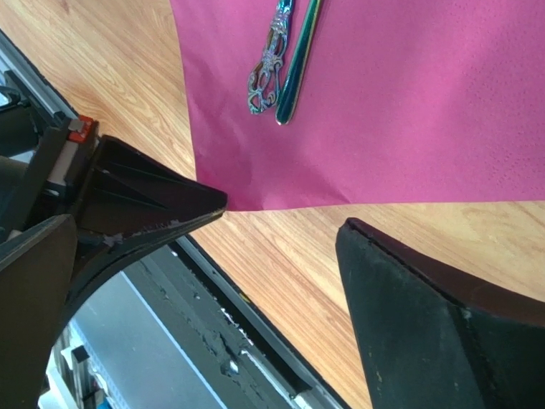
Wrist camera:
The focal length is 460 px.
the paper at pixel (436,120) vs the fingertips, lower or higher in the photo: Higher.
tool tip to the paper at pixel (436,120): 0.110m.
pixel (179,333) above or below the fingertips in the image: Below.
